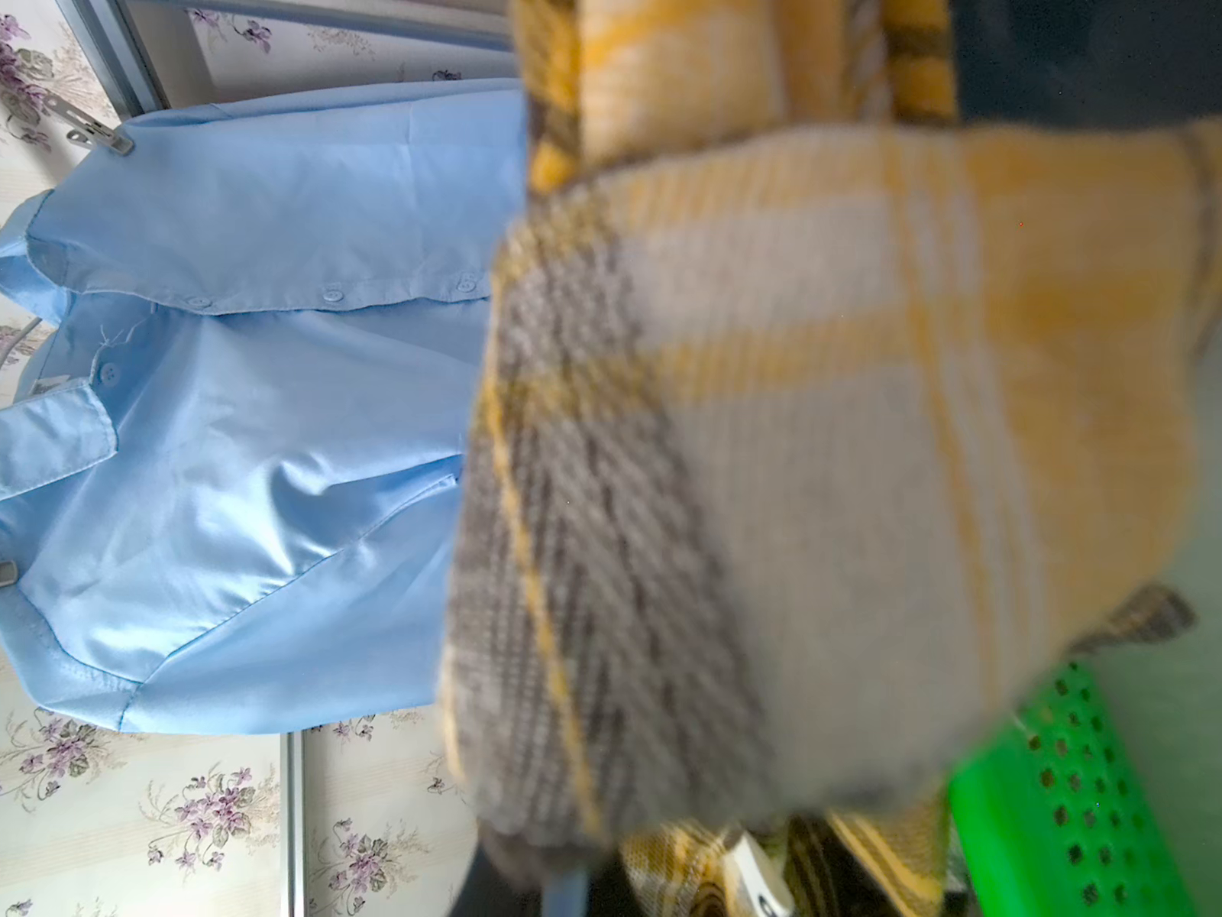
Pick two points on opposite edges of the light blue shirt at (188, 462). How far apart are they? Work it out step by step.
True size: about 40.3 cm
Endpoints: (140, 731), (253, 101)
Size in pixels = sqrt((253 - 140)^2 + (731 - 101)^2) = 640 px
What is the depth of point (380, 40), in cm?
42.2
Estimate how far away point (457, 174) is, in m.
0.394
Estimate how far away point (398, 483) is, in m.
0.296
